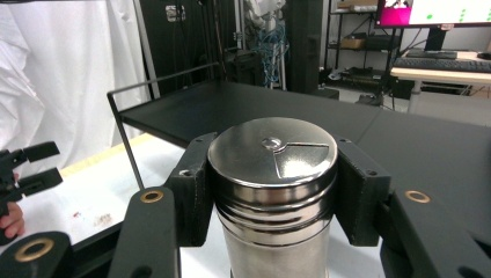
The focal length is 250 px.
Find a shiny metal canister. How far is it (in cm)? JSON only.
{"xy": [273, 154], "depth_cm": 8.1}
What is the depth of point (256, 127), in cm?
9.7
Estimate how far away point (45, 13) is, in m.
1.325
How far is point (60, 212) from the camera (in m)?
0.401
